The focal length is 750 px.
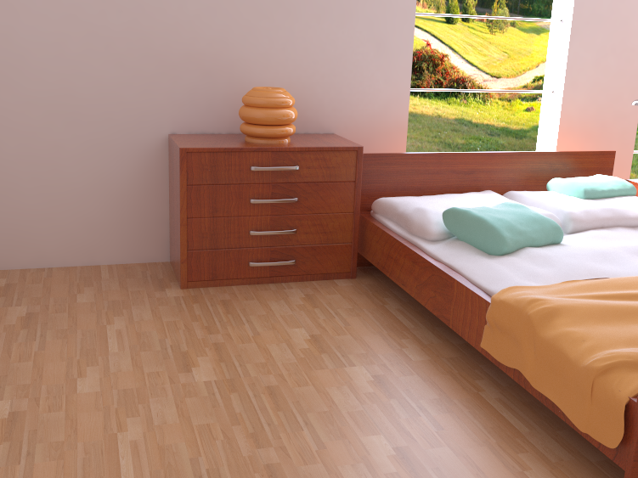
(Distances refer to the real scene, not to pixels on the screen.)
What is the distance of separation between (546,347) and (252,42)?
205 centimetres

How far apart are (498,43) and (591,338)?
175 inches

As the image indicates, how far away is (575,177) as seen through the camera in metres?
3.70

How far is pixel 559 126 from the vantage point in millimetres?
4098

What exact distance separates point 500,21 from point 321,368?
14.2ft

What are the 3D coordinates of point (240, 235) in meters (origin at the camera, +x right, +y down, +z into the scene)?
(-0.34, -0.01, 3.30)

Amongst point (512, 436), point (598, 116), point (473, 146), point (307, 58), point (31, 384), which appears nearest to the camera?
point (512, 436)

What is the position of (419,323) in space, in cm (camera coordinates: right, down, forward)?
(40, 34, 301)

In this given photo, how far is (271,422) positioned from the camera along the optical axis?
2205 mm

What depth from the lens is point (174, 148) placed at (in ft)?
10.7

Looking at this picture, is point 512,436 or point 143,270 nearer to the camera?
point 512,436

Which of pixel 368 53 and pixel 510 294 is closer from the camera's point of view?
pixel 510 294

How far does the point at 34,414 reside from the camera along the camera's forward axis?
7.18 feet

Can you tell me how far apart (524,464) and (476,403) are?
1.13ft

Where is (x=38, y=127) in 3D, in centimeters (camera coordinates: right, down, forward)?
(-124, -49, 331)

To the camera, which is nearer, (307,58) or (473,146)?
(307,58)

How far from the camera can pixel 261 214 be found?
330 centimetres

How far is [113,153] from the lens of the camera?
135 inches

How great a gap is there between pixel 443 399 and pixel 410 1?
210cm

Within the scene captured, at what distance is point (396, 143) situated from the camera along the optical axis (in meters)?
3.84

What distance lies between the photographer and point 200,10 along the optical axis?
3382 millimetres

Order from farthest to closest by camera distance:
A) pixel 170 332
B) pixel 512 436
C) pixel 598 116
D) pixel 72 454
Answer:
pixel 598 116
pixel 170 332
pixel 512 436
pixel 72 454

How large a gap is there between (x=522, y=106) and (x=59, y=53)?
161 inches
